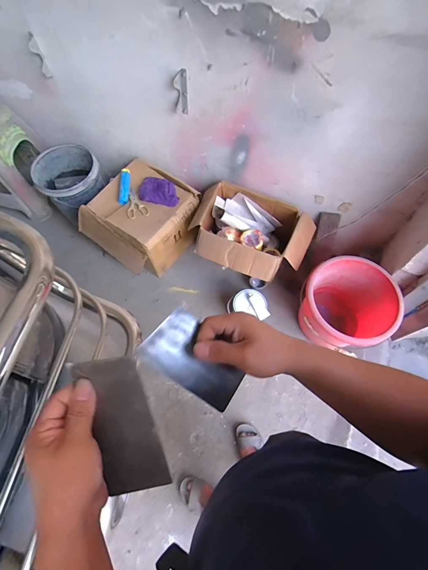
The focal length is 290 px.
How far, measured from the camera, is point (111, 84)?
1279 millimetres

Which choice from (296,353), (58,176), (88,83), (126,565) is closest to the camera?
(296,353)

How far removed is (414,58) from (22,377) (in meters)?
1.218

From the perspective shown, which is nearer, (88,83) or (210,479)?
(210,479)

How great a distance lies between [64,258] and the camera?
1514 mm

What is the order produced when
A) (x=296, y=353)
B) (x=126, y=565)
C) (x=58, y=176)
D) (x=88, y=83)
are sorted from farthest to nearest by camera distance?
1. (x=58, y=176)
2. (x=88, y=83)
3. (x=126, y=565)
4. (x=296, y=353)

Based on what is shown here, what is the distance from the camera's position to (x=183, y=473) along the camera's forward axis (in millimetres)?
1137

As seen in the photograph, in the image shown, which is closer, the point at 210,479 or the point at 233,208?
the point at 210,479

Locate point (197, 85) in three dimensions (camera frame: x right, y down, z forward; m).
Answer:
(-0.063, -0.752, 1.100)

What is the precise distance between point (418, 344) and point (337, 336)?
0.847 metres

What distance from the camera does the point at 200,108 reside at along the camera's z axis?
117.4 cm

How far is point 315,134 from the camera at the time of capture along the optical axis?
108.1 centimetres

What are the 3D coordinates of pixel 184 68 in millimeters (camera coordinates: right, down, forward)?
(-107, -789, 1064)

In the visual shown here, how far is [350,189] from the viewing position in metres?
1.270

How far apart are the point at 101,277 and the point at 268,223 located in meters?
0.903

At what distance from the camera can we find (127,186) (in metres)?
1.437

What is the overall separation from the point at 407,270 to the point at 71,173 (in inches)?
67.05

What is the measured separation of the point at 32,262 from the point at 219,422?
1.100 metres

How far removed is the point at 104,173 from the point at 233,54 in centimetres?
107.8

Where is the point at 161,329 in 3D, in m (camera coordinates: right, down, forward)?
(-0.060, 0.051, 0.334)

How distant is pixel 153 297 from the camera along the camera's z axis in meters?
1.536

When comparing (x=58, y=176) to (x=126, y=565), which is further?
(x=58, y=176)

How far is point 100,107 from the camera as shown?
141.5 centimetres
